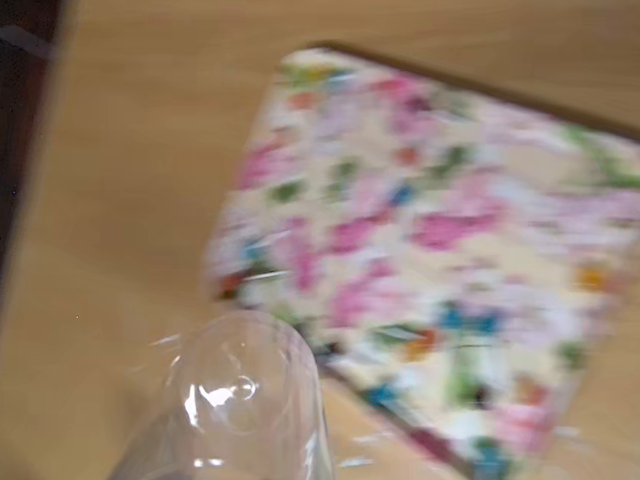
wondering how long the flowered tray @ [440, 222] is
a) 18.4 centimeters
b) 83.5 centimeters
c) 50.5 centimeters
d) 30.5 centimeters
d

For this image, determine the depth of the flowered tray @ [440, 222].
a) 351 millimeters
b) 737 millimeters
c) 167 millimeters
a

